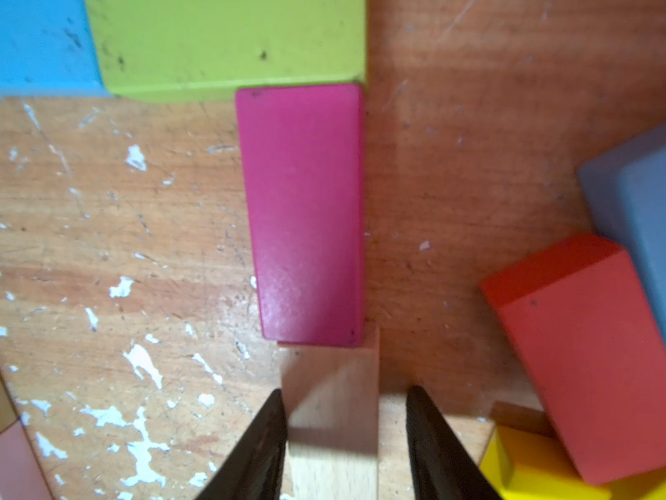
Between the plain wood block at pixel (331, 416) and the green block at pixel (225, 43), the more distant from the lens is the plain wood block.
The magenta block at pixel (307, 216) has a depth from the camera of 6.8 centimetres.
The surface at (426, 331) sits 8.8 centimetres from the camera.
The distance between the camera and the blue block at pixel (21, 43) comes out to 7.0 centimetres.
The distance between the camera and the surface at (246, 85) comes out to 6.3 centimetres.
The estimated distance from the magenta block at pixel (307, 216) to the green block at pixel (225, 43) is 3.8 centimetres.
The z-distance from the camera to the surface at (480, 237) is 7.7 centimetres.
